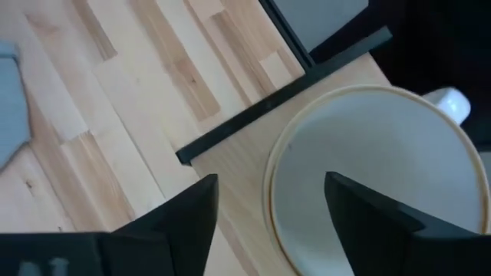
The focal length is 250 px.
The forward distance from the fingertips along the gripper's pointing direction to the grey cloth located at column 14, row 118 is 0.228 m.
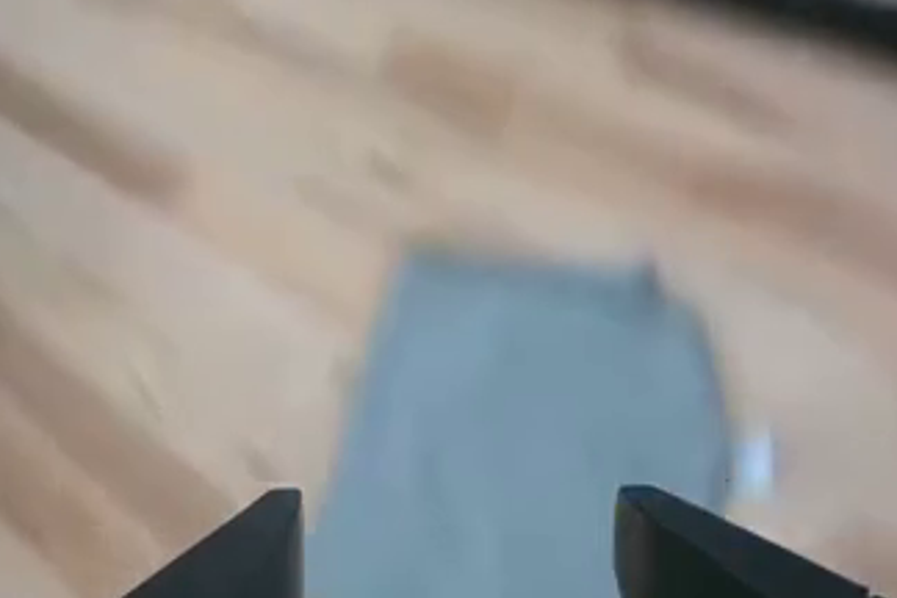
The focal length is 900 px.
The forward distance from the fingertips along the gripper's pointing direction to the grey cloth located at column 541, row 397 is 0.246 m.
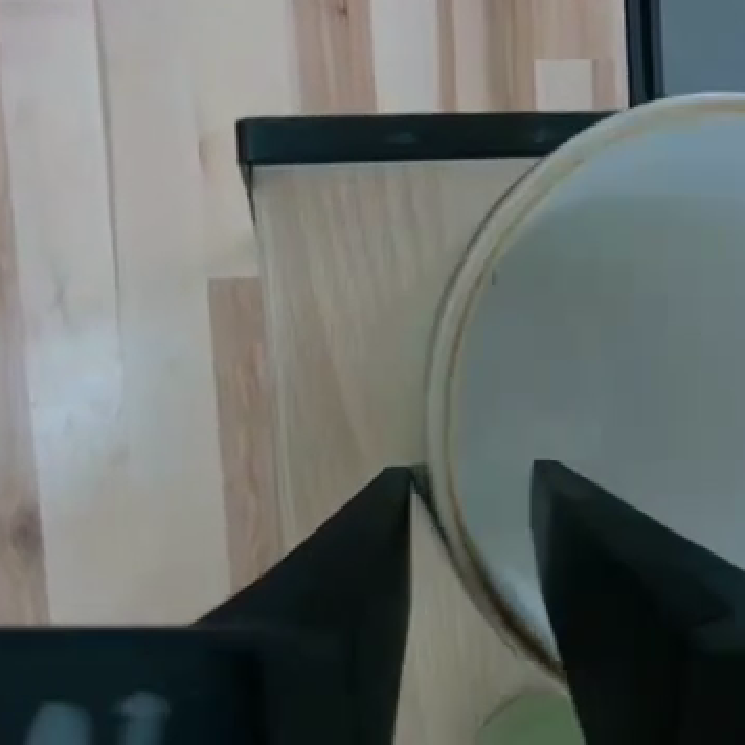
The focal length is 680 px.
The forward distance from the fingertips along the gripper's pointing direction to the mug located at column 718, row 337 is 0.027 m.
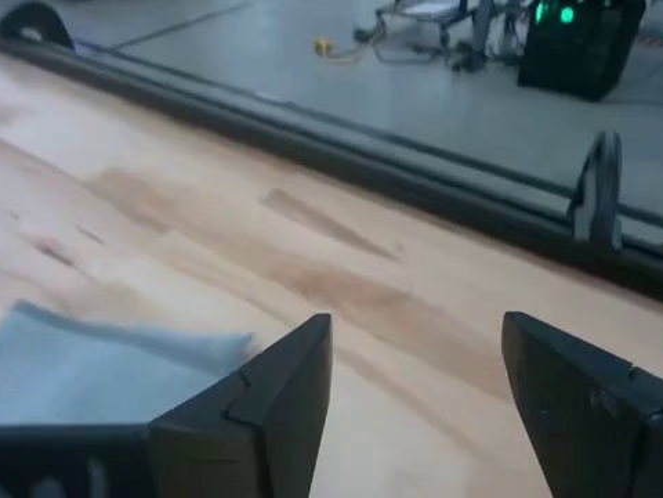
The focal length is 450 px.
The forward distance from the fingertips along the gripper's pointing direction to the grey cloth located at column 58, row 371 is 0.056 m.
